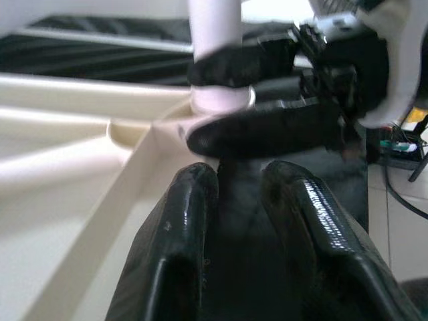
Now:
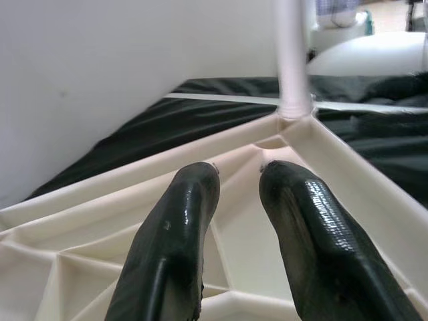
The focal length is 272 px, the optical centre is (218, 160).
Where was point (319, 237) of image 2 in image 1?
on the gripper
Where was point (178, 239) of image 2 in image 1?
on the gripper
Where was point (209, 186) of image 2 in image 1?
on the gripper
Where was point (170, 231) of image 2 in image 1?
on the gripper
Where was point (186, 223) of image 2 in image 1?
on the gripper
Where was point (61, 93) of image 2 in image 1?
out of view
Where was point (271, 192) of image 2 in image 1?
on the gripper
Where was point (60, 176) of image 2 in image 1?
out of view
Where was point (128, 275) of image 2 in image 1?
on the gripper
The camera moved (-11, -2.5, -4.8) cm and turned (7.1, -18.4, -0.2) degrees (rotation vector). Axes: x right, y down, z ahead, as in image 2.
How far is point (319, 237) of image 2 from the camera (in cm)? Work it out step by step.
Match in image 1: it moves with the camera, so can't triangulate
Estimated depth ≈ 5.9 cm
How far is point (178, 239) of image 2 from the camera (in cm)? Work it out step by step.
Match in image 1: it moves with the camera, so can't triangulate
Estimated depth ≈ 6.0 cm
